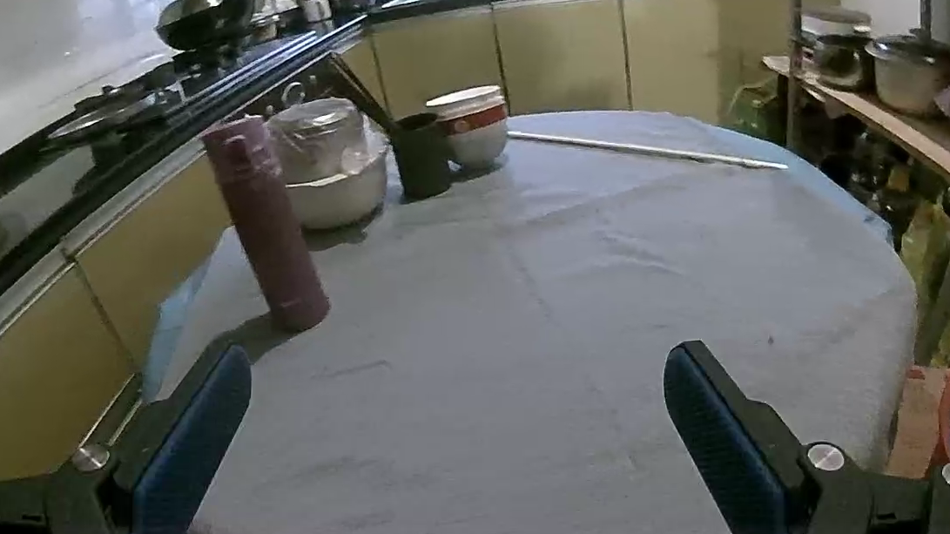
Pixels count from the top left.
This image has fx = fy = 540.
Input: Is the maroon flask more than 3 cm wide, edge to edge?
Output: yes
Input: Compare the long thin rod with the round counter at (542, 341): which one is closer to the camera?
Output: the round counter
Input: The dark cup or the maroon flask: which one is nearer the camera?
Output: the maroon flask
